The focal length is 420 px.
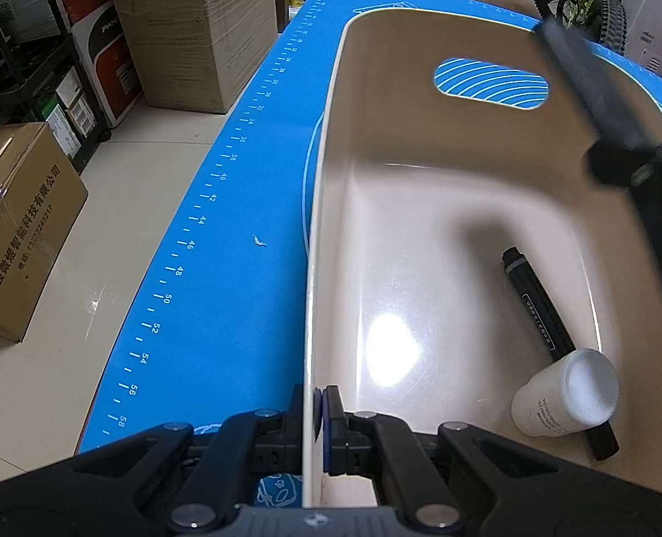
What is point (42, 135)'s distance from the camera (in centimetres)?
64.3

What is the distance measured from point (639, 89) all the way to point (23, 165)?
2.887 ft

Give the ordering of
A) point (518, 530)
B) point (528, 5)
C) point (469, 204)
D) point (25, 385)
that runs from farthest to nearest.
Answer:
point (528, 5)
point (25, 385)
point (469, 204)
point (518, 530)

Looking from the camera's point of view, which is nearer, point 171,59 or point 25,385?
point 25,385

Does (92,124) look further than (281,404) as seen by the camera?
Yes

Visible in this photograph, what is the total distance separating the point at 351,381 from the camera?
21.5 cm

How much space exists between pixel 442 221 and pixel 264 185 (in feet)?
0.409

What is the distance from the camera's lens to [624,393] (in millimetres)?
205

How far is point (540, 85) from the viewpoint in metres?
0.371

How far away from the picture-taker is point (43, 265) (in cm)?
71.1

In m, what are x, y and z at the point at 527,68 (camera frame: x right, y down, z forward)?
(0.127, -0.131, 0.224)

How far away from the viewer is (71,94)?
762 millimetres

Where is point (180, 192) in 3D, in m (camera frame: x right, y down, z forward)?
(-0.325, -0.168, 0.852)

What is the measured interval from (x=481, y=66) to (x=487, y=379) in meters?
0.323

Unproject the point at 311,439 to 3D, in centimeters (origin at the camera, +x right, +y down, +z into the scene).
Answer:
(-0.5, 4.2, 9.5)

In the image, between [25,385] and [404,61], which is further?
[25,385]

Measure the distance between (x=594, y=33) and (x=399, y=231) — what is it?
66.6 centimetres

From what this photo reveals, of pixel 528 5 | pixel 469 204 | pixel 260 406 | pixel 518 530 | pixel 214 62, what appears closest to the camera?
pixel 518 530

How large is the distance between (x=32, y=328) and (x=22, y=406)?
0.533ft

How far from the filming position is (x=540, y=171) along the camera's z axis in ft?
0.927

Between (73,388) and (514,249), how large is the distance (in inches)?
29.03

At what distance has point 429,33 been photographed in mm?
213

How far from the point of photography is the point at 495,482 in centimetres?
6.2
